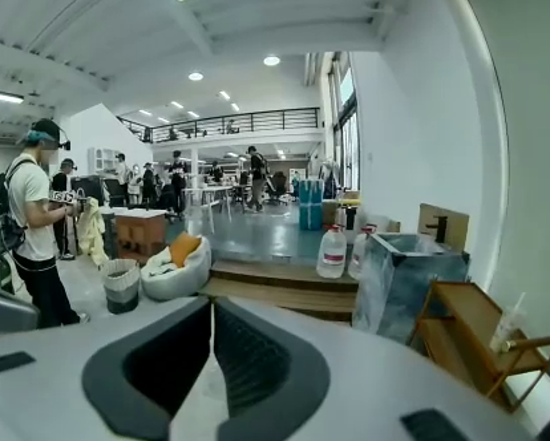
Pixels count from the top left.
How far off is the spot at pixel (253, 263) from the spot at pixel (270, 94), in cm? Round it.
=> 652 cm
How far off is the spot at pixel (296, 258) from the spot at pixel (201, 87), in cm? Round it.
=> 658 cm
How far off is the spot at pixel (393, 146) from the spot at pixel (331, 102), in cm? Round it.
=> 521 cm
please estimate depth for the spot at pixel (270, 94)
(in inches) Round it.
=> 257 in
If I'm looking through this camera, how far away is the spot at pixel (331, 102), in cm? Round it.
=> 622 cm
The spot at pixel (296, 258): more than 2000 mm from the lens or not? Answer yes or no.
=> yes
